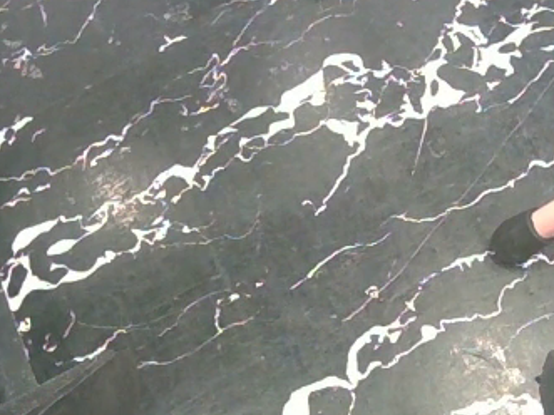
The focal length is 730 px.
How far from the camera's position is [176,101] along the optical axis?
400 mm

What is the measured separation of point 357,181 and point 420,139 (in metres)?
0.038

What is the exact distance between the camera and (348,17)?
397 mm

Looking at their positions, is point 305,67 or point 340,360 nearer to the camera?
point 340,360

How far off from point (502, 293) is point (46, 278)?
0.225 m

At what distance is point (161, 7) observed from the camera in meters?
0.427

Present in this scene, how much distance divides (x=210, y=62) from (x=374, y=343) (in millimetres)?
179

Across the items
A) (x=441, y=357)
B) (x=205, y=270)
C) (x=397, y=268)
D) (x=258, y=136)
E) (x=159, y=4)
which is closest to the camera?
(x=441, y=357)

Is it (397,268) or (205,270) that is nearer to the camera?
(397,268)

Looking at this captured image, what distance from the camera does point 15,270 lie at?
1.249ft

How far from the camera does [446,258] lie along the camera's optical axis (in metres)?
0.332

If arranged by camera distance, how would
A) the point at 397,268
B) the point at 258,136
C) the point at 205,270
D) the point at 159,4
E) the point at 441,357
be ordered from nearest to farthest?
the point at 441,357 → the point at 397,268 → the point at 205,270 → the point at 258,136 → the point at 159,4

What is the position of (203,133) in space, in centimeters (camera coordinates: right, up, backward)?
(-3.7, 3.8, -38.8)

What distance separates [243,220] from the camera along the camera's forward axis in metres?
0.363

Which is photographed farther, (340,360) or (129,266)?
(129,266)

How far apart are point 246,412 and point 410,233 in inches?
4.44

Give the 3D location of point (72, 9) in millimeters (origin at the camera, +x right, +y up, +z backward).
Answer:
(-115, 112, -440)

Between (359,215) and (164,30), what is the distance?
158 mm

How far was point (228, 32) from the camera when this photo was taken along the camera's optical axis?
1.344 feet

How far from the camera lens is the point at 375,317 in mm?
329

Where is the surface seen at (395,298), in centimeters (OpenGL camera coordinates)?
(5.6, -4.2, -33.0)

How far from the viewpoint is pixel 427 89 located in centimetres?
36.9

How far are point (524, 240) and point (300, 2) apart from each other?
0.612 feet
